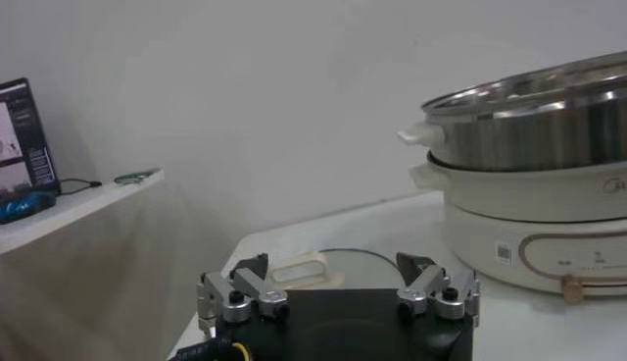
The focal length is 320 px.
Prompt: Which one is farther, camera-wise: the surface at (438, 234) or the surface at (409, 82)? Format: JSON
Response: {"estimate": "surface at (409, 82)"}

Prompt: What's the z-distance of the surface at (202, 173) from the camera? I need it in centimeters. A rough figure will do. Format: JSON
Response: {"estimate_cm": 76}

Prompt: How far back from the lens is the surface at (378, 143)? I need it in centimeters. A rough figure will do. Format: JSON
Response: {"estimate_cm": 73}

